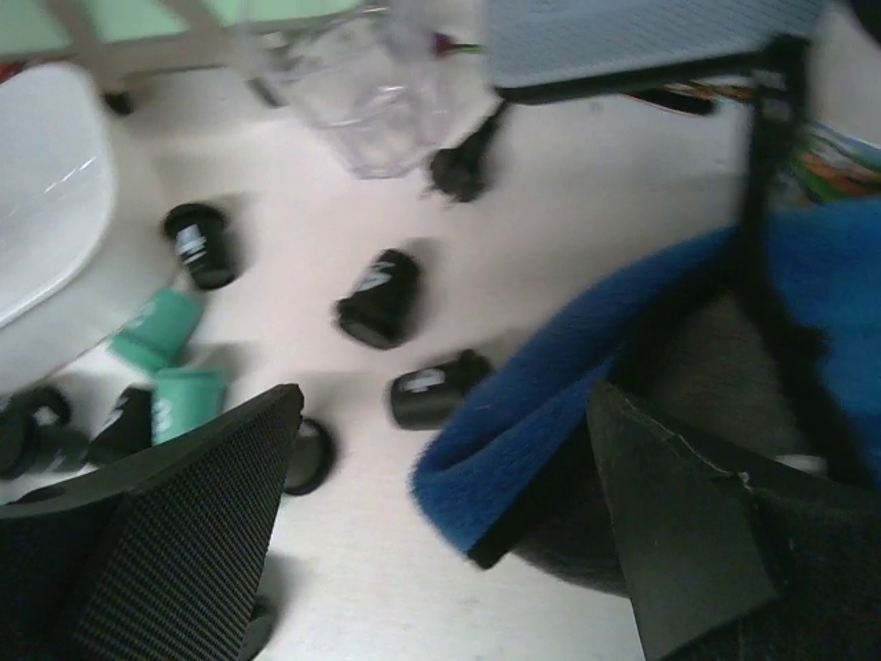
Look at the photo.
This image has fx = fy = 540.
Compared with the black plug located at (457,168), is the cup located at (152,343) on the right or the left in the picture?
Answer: Left.
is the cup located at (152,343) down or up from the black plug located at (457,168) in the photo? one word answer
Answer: Down.
